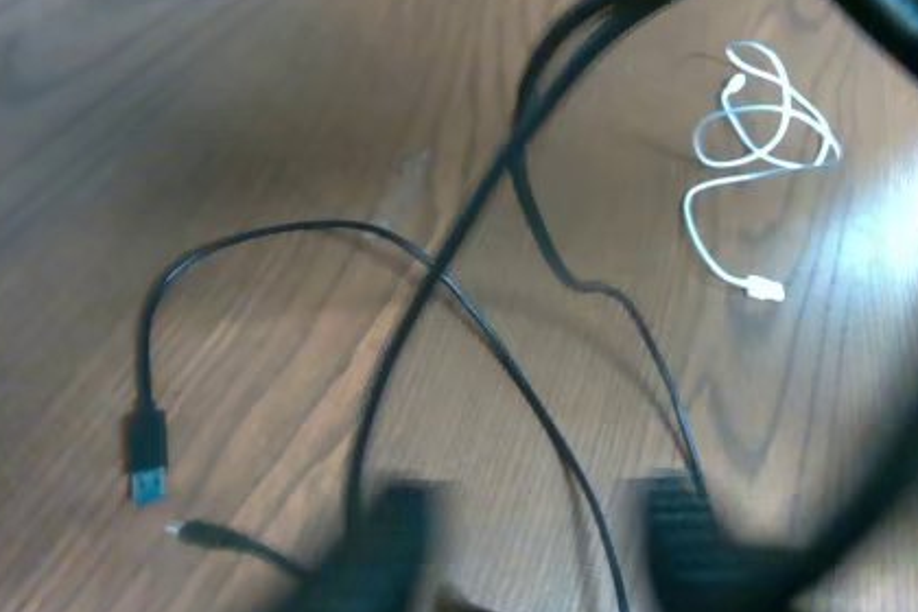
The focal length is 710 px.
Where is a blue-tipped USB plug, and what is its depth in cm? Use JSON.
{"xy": [145, 425], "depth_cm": 32.1}
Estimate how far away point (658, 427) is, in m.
0.413
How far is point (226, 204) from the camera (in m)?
0.401
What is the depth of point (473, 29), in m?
0.552
